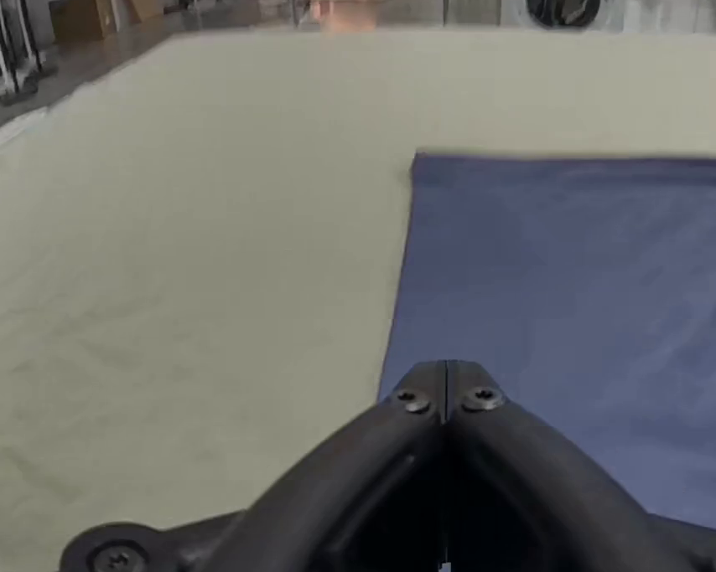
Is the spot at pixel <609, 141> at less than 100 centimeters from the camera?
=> Yes
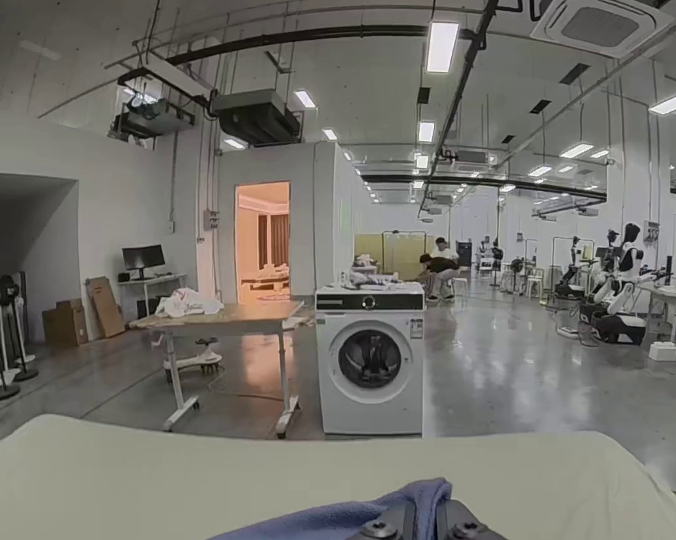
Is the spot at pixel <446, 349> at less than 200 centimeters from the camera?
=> No
